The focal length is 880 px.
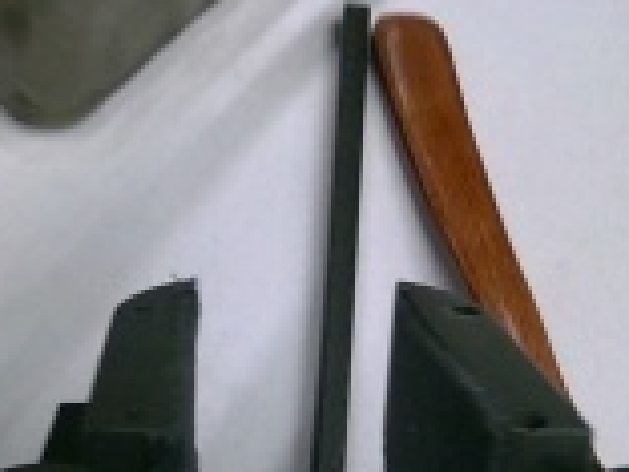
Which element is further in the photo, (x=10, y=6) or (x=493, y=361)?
(x=10, y=6)

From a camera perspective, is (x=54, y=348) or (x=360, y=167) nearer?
(x=54, y=348)

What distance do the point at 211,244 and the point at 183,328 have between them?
0.069 m

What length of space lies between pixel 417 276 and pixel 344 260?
14mm

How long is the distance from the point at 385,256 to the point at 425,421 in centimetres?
7.8

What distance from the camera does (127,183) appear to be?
16.6 cm

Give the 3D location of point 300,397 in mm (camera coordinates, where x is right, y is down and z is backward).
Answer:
(-3, 27, -145)

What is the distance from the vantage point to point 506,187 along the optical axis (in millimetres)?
183

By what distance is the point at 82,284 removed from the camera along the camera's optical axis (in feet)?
0.495

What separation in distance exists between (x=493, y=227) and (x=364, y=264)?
0.079 ft

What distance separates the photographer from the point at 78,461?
0.240 ft

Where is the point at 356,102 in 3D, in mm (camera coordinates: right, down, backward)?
(8, -27, -187)

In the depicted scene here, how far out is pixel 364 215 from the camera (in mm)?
172

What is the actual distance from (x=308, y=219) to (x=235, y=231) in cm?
1.4

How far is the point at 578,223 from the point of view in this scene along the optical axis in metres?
0.180

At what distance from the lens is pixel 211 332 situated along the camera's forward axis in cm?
15.0

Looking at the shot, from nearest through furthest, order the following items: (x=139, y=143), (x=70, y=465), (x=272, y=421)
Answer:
1. (x=70, y=465)
2. (x=272, y=421)
3. (x=139, y=143)

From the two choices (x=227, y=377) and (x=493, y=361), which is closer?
(x=493, y=361)

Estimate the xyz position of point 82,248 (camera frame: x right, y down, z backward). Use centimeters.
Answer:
(-4.2, 0.2, -15.5)

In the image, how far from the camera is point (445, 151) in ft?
0.578

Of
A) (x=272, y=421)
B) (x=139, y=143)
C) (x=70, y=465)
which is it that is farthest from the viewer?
(x=139, y=143)

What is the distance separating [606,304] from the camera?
6.65 inches

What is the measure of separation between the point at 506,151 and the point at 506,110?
12mm
